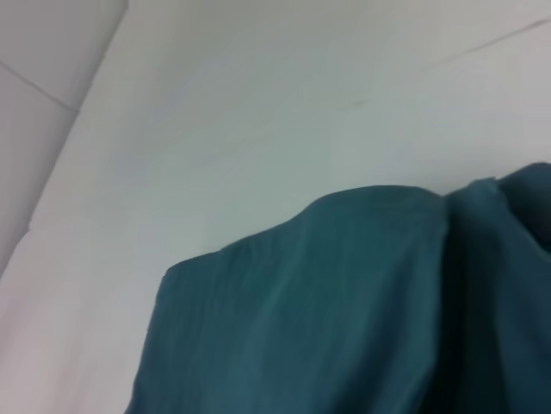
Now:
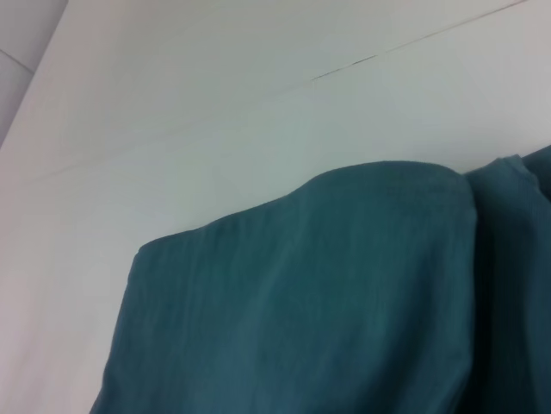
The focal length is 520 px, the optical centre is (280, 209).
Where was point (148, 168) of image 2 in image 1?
[176, 196]
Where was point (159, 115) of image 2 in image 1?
[186, 147]
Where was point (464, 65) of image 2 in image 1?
[453, 95]
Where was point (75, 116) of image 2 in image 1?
[112, 149]
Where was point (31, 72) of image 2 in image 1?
[74, 109]
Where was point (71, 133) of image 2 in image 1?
[109, 165]
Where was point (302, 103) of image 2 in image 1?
[311, 133]
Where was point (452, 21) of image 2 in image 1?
[444, 56]
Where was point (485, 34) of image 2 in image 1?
[472, 67]
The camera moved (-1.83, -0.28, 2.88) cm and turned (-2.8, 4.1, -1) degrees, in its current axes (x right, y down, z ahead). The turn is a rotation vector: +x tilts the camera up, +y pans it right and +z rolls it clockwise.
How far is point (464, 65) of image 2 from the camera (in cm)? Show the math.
In image 1: (453, 95)
Lens distortion: small
Without the rotation = (453, 95) rotated by (2.8, -4.1, 1) degrees = (416, 73)
Disparity in x = 416 - 464 = -48 px
Pixels from centre = 416 - 280 = 136 px
Depth = (focal length × move right - pixels from centre × move ahead) / disparity = (520 × (-1.83) - 136 × 2.88) / (-48) = (-951.6 - 391.68) / (-48) = -1343.28 / (-48) = 28.0 cm
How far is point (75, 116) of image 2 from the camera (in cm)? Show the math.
In image 1: (112, 149)
Lens distortion: small
Without the rotation = (112, 149) rotated by (2.8, -4.1, 1) degrees = (70, 118)
Disparity in x = 70 - 75 = -5 px, too small to triangulate
Estimated depth ≈ 61.8 cm
